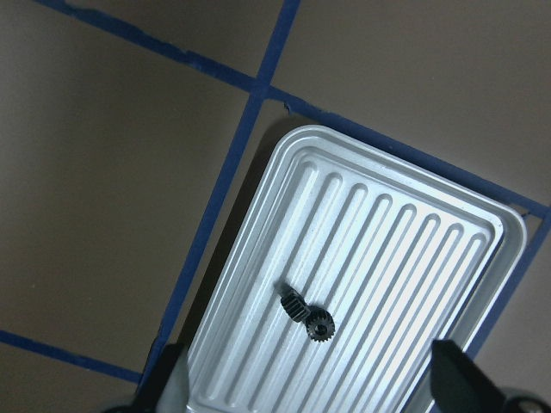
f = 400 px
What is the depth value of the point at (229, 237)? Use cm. 29.3 centimeters
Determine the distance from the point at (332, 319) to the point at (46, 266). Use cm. 21.4 centimeters
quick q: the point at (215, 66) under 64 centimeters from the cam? yes
